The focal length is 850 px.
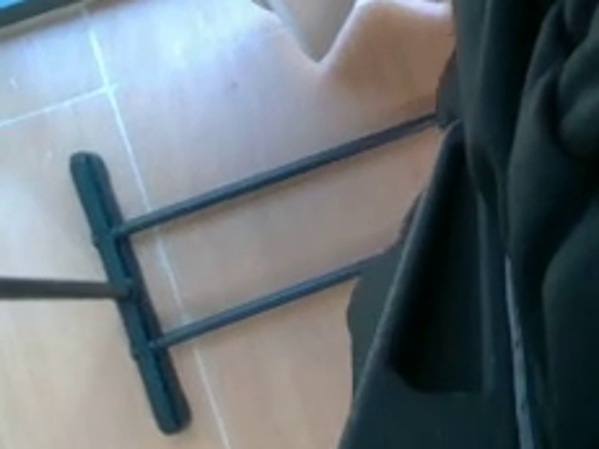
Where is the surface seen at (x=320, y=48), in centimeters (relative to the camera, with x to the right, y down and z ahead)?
(3.0, -22.9, 109.7)

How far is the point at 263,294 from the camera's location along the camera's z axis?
3.903 feet

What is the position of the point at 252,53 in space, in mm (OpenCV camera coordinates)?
(-60, -243, 1212)

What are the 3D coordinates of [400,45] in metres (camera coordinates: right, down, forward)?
(0.146, -0.257, 1.190)

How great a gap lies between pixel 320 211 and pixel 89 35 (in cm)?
40.6

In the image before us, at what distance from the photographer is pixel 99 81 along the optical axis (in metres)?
1.23

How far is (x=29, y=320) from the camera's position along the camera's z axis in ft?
4.03

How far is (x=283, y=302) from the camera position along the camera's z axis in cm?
117.4

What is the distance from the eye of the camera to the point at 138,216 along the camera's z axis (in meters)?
1.20

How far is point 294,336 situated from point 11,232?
40.5 cm

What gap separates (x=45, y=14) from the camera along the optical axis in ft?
4.10

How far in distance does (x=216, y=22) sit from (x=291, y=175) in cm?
24.4

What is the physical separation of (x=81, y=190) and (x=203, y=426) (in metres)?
0.35

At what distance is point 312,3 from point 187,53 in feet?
1.01

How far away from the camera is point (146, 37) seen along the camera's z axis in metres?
1.23

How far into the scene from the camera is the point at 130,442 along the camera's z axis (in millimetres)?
1198

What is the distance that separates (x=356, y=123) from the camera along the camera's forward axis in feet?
3.90

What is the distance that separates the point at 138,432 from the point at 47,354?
0.16 meters
